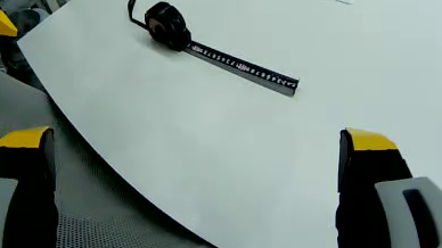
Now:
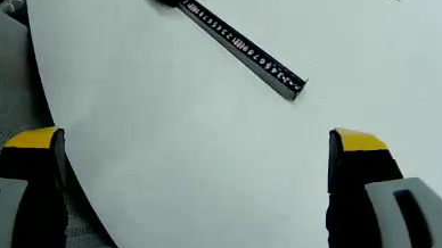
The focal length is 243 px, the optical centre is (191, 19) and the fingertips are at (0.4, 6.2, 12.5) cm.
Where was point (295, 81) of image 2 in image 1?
[291, 81]
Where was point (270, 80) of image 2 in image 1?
[272, 86]
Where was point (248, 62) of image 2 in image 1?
[253, 78]
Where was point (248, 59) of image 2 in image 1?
[253, 76]
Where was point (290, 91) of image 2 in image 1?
[290, 90]
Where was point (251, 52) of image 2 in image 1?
[253, 71]
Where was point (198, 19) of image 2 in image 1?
[203, 56]
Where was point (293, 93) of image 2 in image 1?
[292, 91]
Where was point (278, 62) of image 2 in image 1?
[275, 72]
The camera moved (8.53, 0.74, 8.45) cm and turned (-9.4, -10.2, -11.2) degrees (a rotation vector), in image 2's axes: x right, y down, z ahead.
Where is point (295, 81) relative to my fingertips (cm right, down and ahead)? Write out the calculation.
Same point in image 1: (291, 81)
Lens distortion: significant, but it mostly cancels in the depth
Without the rotation = (291, 81) rotated by (9.4, 10.2, 11.2) degrees = (330, 67)
Parallax in x = 330 - 295 = 35 px
Pixels from centre = 330 - 191 = 139 px
Depth = (focal length × move right - pixels from centre × move ahead) / parallax = (243 × 8.53 - 139 × 8.45) / 35 = (2072.79 - 1174.55) / 35 = 898.24 / 35 = 25.7 cm
Right of the camera ≈ 12.1 cm
Down from the camera ≈ 7.2 cm
Offset = (right, down, depth) - fingertips = (12.1, 7.2, 25.7) - (0.4, 6.2, 12.5) = (11.7, 1.0, 13.2) cm
Between the fingers? no
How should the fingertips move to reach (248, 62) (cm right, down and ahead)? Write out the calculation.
Same point in image 1: (253, 78)
Lens distortion: small
Without the rotation = (253, 78) rotated by (9.4, 10.2, 11.2) degrees = (289, 55)
Parallax in x = 289 - 248 = 41 px
Pixels from centre = 289 - 191 = 98 px
Depth = (focal length × move right - pixels from centre × move ahead) / parallax = (243 × 8.53 - 98 × 8.45) / 41 = (2072.79 - 828.1) / 41 = 1244.69 / 41 = 30.4 cm
Right of the camera ≈ 7.4 cm
Down from the camera ≈ 5.4 cm
Offset = (right, down, depth) - fingertips = (7.4, 5.4, 30.4) - (0.4, 6.2, 12.5) = (7.0, -0.8, 17.9) cm
Between the fingers? no
